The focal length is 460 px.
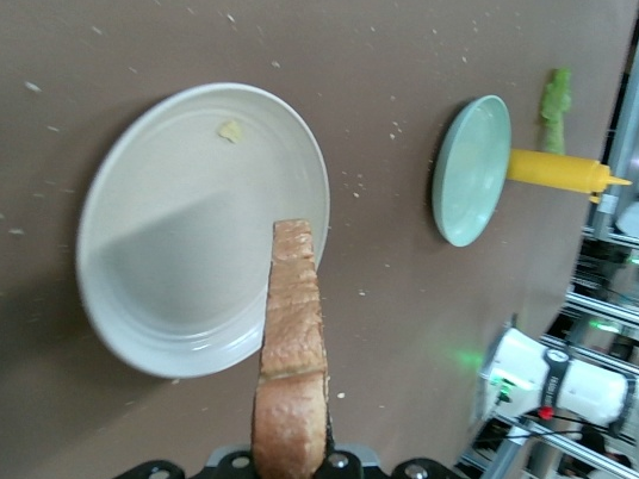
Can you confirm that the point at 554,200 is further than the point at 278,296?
Yes

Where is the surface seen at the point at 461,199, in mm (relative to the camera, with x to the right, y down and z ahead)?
(194, -54, 627)

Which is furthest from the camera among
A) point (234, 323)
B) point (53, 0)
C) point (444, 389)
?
point (444, 389)

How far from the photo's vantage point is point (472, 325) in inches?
32.97

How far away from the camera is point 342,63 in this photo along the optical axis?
388 mm

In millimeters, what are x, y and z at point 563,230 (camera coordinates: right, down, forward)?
(656, -24, 1225)

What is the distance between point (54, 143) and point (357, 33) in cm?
25.8

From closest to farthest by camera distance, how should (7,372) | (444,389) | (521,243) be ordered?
(7,372)
(444,389)
(521,243)

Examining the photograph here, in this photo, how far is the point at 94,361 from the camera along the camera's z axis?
286 millimetres

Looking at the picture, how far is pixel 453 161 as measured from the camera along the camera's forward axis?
0.578 meters

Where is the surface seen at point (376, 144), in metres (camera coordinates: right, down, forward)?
(0.056, -0.093, 0.454)

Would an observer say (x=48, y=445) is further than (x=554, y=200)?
No

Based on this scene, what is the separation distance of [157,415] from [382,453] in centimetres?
43.6

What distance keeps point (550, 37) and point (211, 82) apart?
2.199 feet

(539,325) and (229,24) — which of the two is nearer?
(229,24)

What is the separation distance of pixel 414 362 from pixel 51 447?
0.498 m

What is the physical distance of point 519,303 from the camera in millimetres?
1070

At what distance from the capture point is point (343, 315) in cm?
49.2

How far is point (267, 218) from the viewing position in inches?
14.01

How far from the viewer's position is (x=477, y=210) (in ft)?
2.150

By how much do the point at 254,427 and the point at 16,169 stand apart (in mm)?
196

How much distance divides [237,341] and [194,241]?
0.091 metres

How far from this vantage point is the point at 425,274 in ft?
2.028
